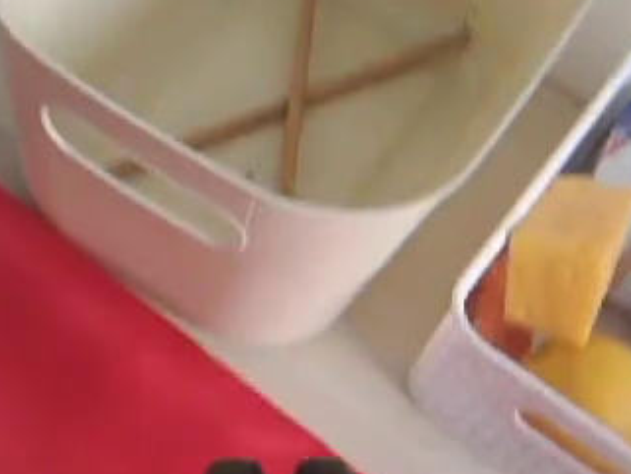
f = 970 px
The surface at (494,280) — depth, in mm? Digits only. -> 393
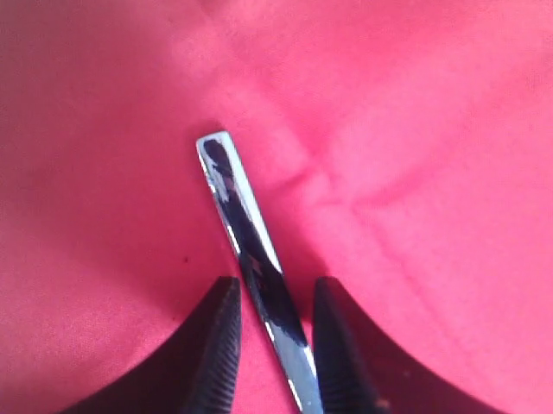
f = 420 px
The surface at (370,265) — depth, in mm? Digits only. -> 122
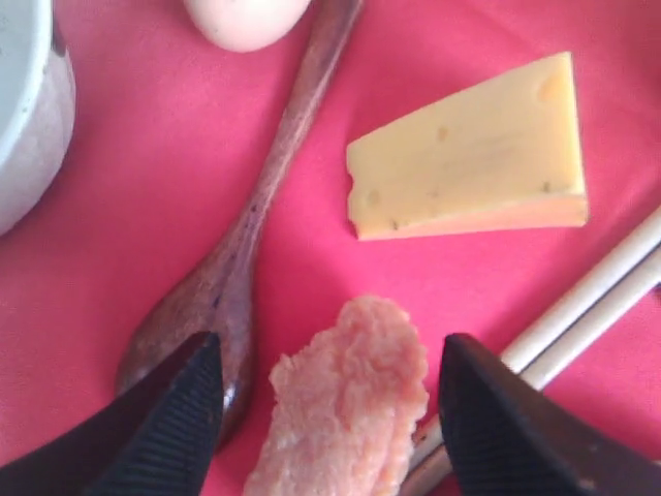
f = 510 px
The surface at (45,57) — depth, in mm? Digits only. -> 124
